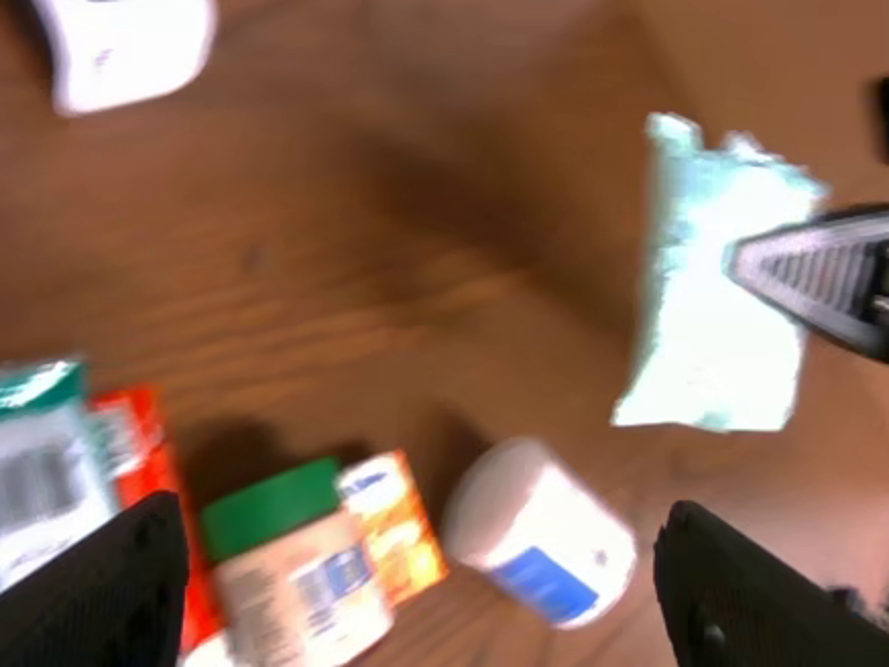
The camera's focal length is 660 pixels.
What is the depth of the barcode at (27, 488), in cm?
28.1
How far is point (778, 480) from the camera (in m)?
0.65
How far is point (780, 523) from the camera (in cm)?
62.0
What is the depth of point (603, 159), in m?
0.71
